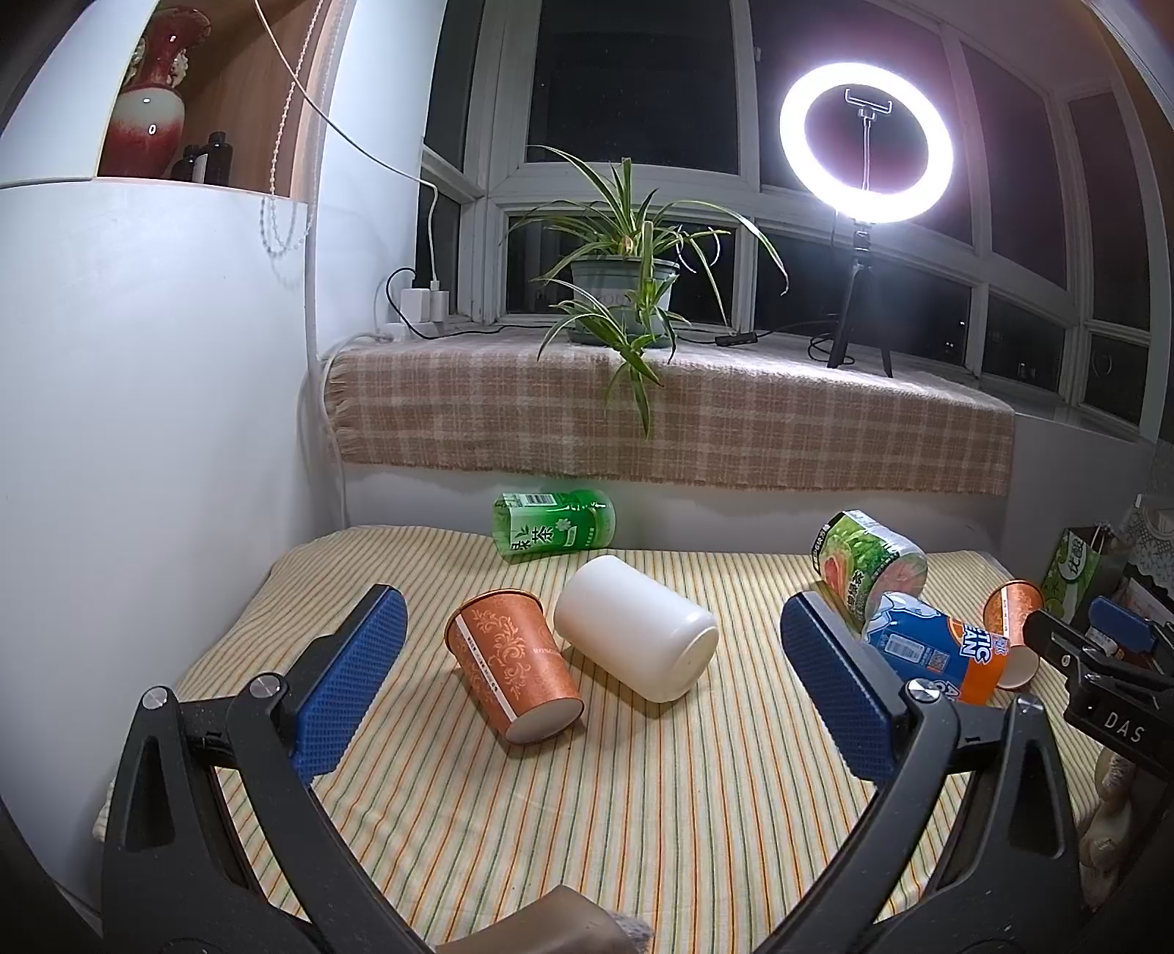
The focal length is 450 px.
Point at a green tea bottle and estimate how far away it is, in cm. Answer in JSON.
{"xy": [555, 523], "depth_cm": 43.8}
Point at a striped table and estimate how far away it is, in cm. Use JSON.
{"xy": [624, 807], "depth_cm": 19.6}
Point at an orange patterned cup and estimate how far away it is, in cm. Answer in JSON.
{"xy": [513, 674], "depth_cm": 23.3}
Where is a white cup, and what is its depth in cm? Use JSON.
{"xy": [636, 635], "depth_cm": 26.2}
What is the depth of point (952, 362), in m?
1.132
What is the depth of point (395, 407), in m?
0.479
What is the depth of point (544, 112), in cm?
96.6
